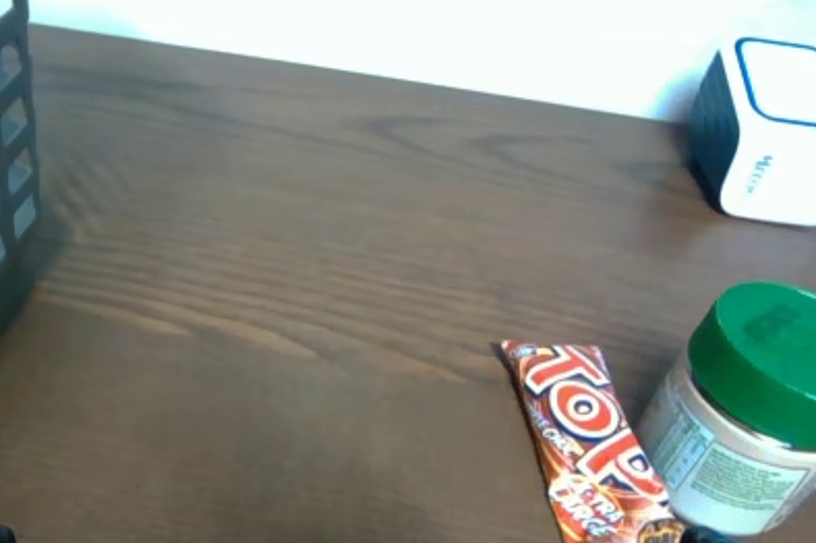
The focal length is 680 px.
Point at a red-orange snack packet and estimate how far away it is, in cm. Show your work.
Pixel: (607, 494)
Endpoints: (561, 530), (665, 495)
Apparent span = √((665 − 561)² + (530 − 495)²) = 110 px
Physical span ≈ 4.1 cm
Distance = focal length × physical span ÷ apparent span = 680 × 4.1 ÷ 110 = 25.3 cm
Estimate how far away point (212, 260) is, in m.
0.37
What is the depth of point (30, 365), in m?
0.30
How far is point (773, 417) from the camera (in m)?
0.23
